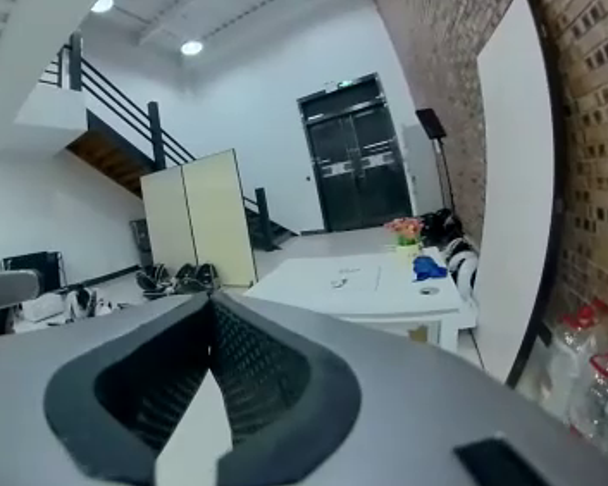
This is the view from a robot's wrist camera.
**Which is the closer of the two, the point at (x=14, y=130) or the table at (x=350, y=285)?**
The table at (x=350, y=285)

